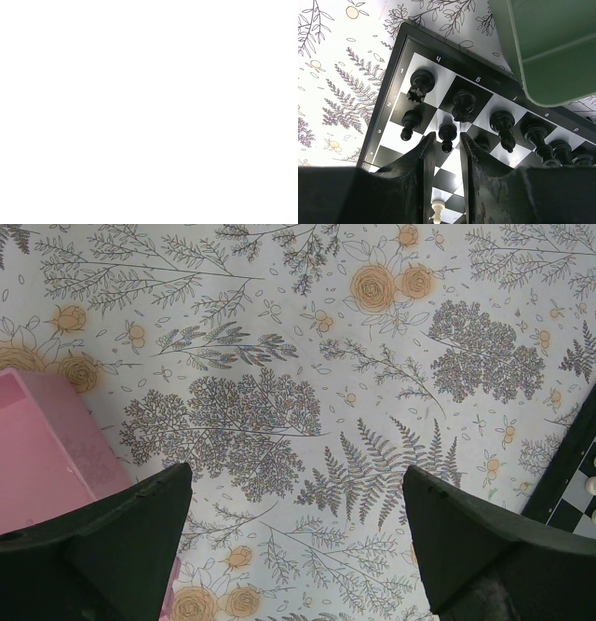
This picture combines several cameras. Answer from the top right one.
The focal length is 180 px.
**How far forward along the gripper's axis does the board at [393, 85] sit relative to the gripper's fingertips? Tell me briefly.**
Around 0.023 meters to go.

**How distant is the green tray at [549, 47] from the gripper fingertips? Tell me briefly.**
Estimated at 0.102 meters.

**How far does the camera sit from the black pawn at [447, 134]? Tell me briefly.**
Its depth is about 0.149 meters.

**to reach the board at [393, 85] do the jaws go right? Reply YES or NO.**
NO

